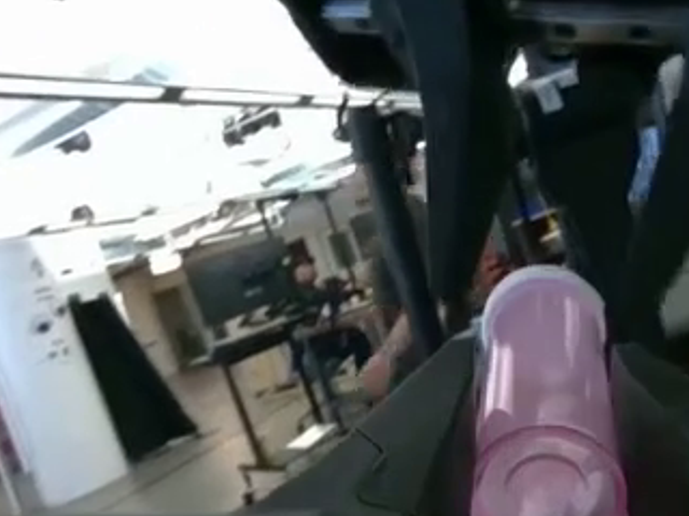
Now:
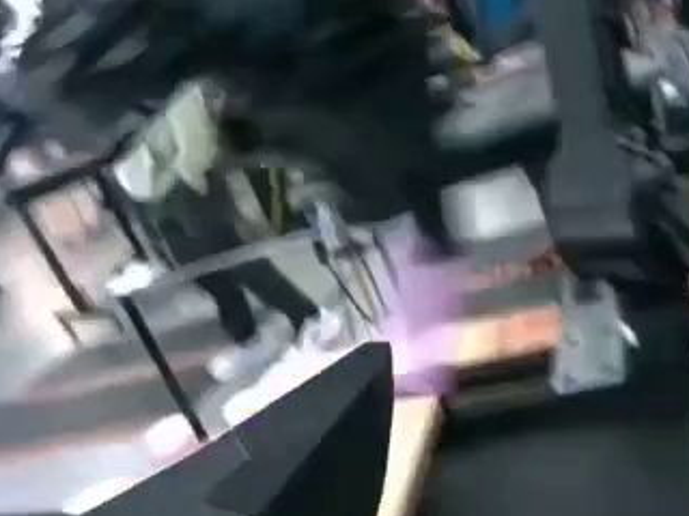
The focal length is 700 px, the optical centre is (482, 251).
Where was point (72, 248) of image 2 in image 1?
[261, 405]
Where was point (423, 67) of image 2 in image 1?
moved
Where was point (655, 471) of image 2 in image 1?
out of view
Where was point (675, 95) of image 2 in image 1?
out of view
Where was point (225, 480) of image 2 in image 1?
on the gripper
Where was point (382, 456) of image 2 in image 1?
on the gripper
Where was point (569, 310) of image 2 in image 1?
out of view
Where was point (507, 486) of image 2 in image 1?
out of view
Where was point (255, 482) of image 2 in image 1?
on the gripper
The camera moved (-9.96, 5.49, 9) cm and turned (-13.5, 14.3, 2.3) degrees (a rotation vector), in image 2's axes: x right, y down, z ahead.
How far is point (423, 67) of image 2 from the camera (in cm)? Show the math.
In image 1: it moved, so can't triangulate
Estimated depth ≈ 22.6 cm
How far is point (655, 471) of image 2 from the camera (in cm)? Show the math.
In image 1: out of view, so can't triangulate
Estimated depth ≈ 41.4 cm
